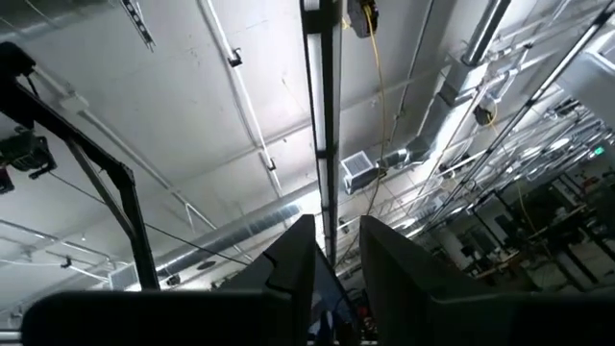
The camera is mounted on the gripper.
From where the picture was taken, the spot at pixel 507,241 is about 525 cm away.
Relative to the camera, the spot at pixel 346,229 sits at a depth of 592 cm.
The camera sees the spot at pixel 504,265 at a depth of 502 cm.
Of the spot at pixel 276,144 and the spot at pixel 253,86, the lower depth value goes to the spot at pixel 253,86.
